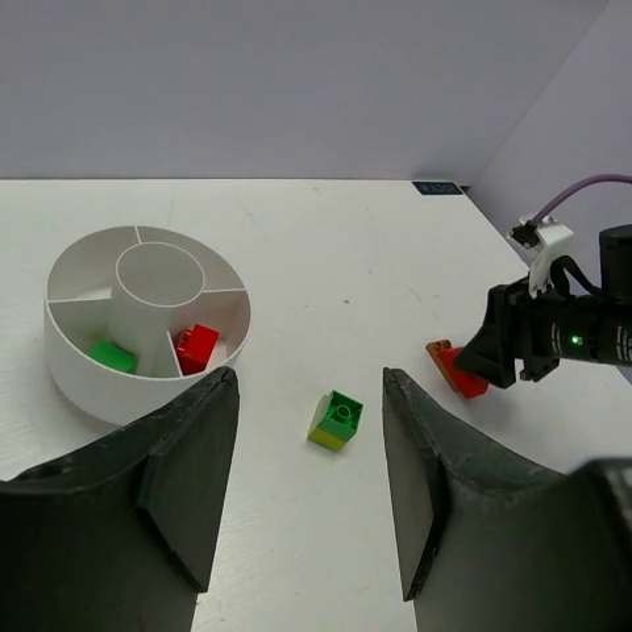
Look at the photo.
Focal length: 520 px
1. Is the red lego at 198,341 the wrong answer to 'which is more to the left in this image, the red lego at 198,341 or the green lego at 335,421?'
A) yes
B) no
B
2. Sweeping the red lego at 198,341 away from the green lego at 335,421 means moving it which way in the image, right or left?
A) left
B) right
A
